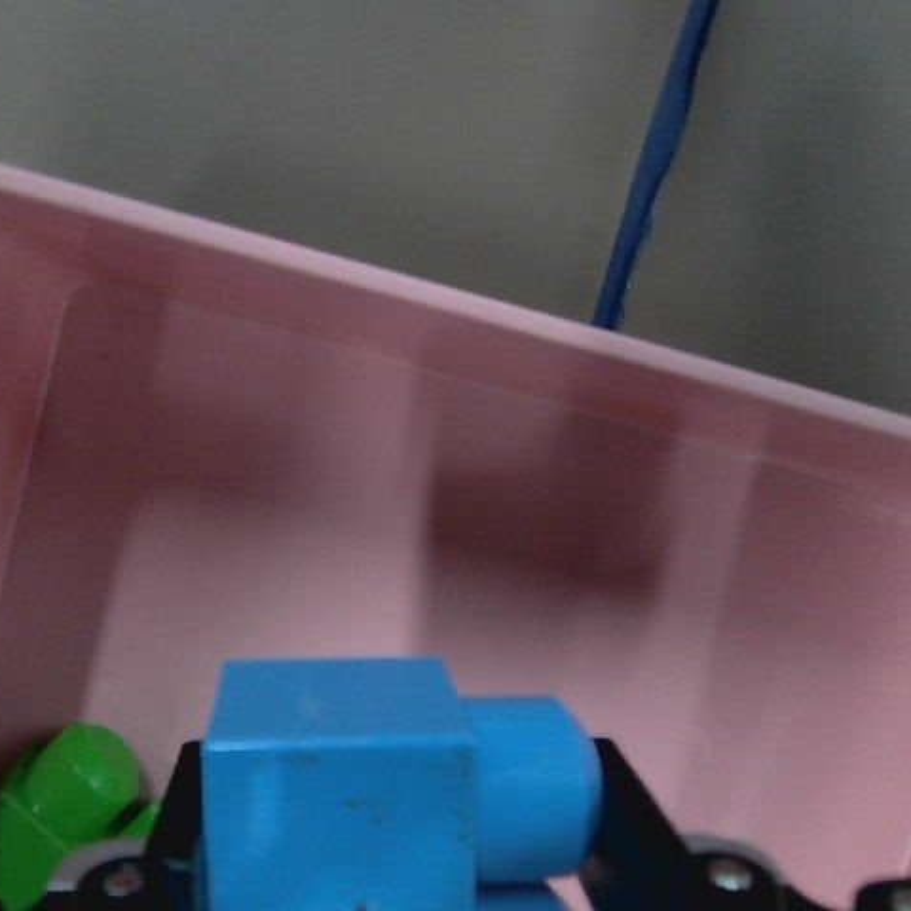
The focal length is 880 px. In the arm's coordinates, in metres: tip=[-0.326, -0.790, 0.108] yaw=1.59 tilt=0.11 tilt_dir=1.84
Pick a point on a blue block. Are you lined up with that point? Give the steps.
Blue block: at (338, 763)
Spot straight below the gripper: (348, 624)
Offset right in the picture ≈ -0.016 m
Offset up in the picture ≈ 0.021 m, after correcting for the viewing angle (in raw pixels, the point is below the landing spot)
Picture right, in the arm's axes = (cos(yaw), sin(yaw)) = (cos(1.59), sin(1.59)) = (-0.019, 1.000)
Picture up, in the arm's axes = (-sin(yaw), cos(yaw)) = (-1.000, -0.019)
Move = offset right * picture right + offset up * picture up = -0.016 * (-0.019, 1.000) + 0.021 * (-1.000, -0.019) = (-0.021, -0.016) m
Target = tip + move = (-0.326, -0.790) + (-0.021, -0.016) = (-0.347, -0.806) m
Distance to move = sqrt((-0.021)^2 + (-0.016)^2) = 0.026 m
Lined up (within 0.02 m)? 0.026 >= 0.02, so no
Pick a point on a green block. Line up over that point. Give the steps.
Green block: at (63, 798)
Spot straight below the gripper: (348, 624)
Offset right in the picture ≈ -0.079 m
Offset up in the picture ≈ -0.035 m
Picture right, in the arm's axes = (cos(yaw), sin(yaw)) = (cos(1.59), sin(1.59)) = (-0.019, 1.000)
Picture up, in the arm's axes = (-sin(yaw), cos(yaw)) = (-1.000, -0.019)
Move = offset right * picture right + offset up * picture up = -0.079 * (-0.019, 1.000) + (-0.035) * (-1.000, -0.019) = (0.037, -0.078) m
Target = tip + move = (-0.326, -0.790) + (0.037, -0.078) = (-0.289, -0.868) m
Distance to move = sqrt(0.037^2 + (-0.078)^2) = 0.086 m
Lined up to begin with (within 0.02 m)? 0.086 >= 0.02, so no
